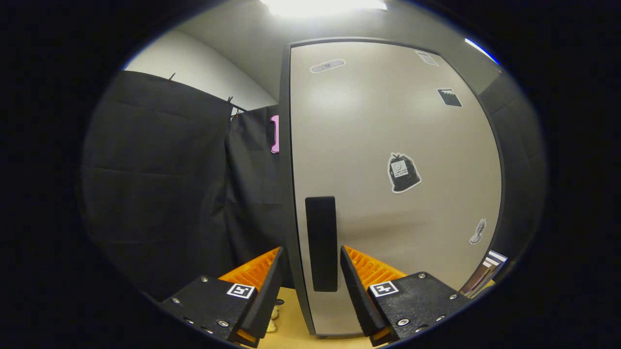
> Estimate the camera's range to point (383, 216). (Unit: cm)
16.6 cm
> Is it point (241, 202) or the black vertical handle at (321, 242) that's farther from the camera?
point (241, 202)
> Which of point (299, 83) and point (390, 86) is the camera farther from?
point (299, 83)
